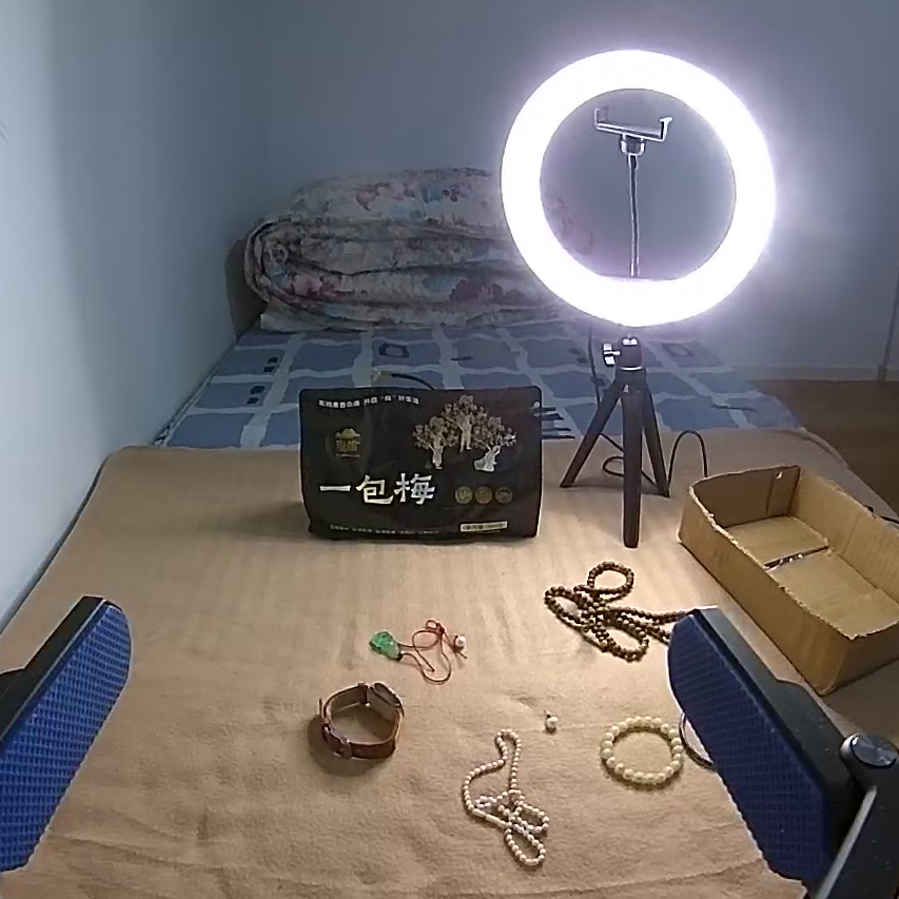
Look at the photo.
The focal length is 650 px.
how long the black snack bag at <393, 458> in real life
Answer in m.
0.235 meters.

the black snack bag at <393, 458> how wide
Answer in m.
0.147 meters.

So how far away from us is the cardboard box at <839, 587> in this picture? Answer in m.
0.504 meters.

